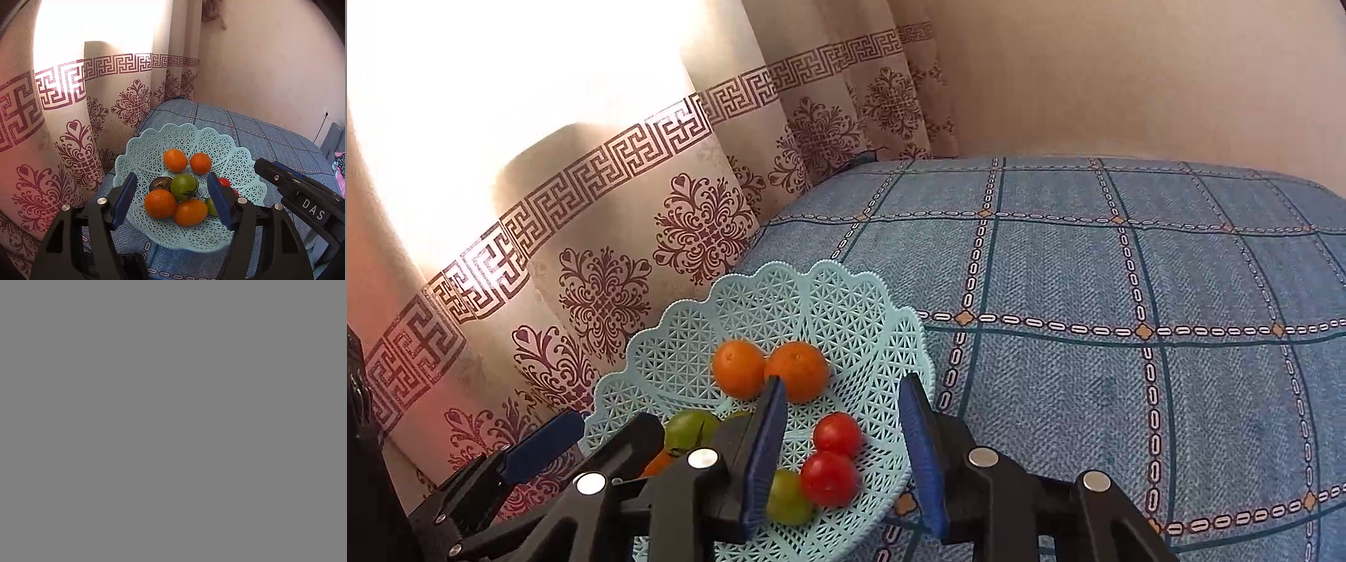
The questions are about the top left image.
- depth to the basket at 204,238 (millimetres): 117
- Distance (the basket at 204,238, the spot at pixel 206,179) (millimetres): 112
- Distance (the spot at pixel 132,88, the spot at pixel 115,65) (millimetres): 79
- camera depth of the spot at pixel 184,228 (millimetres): 141
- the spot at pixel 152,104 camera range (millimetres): 463
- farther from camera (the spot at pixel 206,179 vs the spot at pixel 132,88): spot at pixel 132,88
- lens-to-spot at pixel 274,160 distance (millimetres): 275
